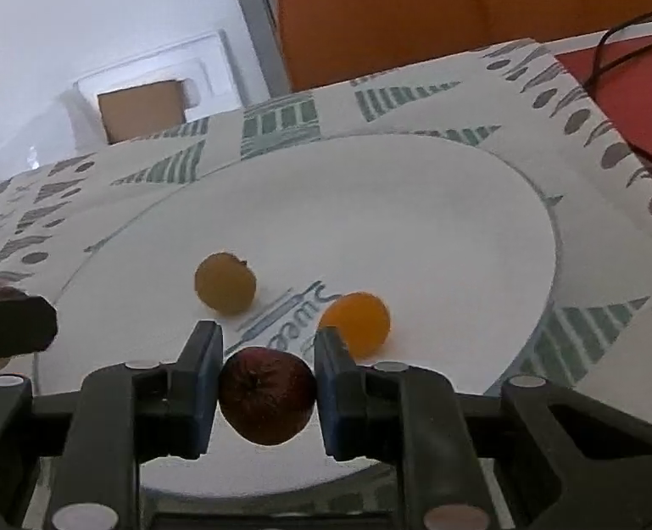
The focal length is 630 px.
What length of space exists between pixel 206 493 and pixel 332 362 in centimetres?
7.6

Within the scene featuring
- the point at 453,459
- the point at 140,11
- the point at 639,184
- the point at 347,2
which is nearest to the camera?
the point at 453,459

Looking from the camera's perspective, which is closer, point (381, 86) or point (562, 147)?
point (562, 147)

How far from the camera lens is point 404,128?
1.251ft

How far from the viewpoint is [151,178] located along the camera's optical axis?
42.4 cm

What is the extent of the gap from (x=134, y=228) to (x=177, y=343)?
0.068 meters

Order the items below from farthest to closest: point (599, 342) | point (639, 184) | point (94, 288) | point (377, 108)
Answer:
point (377, 108), point (94, 288), point (639, 184), point (599, 342)

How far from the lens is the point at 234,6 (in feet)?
5.119

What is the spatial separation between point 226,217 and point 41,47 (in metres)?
1.603

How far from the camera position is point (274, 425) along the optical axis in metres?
0.119

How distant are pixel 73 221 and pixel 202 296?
0.176 meters

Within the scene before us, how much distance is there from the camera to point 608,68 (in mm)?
392

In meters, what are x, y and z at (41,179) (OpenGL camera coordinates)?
(-0.241, 0.069, -0.498)

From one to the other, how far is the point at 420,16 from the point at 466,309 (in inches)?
20.95

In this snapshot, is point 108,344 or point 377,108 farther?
point 377,108

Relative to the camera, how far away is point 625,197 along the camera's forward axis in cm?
25.2

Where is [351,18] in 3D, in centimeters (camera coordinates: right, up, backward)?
(3.0, 26.3, -64.5)

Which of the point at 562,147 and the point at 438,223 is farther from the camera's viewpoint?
the point at 562,147

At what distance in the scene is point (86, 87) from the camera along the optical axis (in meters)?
1.655

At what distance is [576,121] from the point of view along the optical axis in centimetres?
31.2

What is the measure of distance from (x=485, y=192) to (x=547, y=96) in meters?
0.137

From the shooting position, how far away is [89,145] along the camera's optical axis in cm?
160.3

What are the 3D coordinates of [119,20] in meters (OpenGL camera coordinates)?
(-0.557, 0.658, -1.569)
